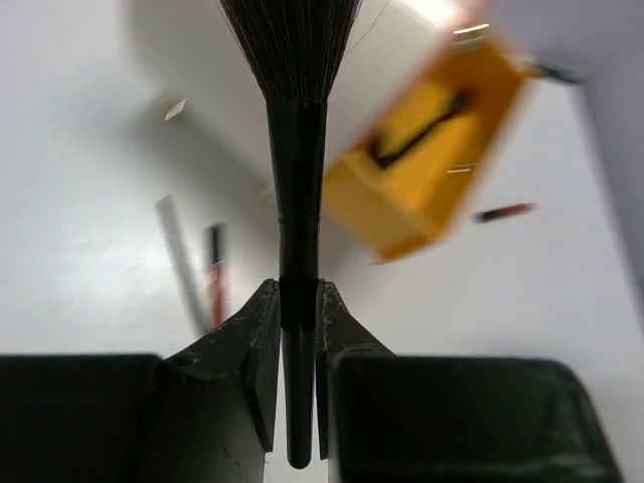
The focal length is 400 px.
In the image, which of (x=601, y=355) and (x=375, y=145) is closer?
(x=375, y=145)

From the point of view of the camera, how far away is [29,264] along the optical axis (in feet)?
1.011

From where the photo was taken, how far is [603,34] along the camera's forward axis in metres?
0.653

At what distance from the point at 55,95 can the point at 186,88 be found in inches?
6.23

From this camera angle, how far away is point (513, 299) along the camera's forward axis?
1.712ft

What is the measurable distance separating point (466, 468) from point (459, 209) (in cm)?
26.9

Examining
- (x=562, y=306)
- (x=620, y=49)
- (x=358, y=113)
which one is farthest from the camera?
(x=620, y=49)

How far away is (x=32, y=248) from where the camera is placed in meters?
0.312

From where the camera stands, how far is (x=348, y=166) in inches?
9.92

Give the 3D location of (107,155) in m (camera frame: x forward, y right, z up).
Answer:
(0.354, -0.187, 0.081)

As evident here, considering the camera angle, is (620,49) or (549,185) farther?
(620,49)

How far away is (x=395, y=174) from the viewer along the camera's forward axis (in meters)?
0.360

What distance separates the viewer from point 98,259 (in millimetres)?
329

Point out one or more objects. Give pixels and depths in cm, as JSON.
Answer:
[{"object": "handle", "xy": [299, 302], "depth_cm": 12.6}, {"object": "black brush", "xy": [297, 151], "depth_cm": 10.2}]

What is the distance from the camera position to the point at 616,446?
53.0cm

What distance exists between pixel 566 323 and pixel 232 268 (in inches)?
18.73

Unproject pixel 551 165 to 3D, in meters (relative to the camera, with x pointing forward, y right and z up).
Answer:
(0.637, 0.387, 0.130)

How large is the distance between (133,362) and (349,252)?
403mm
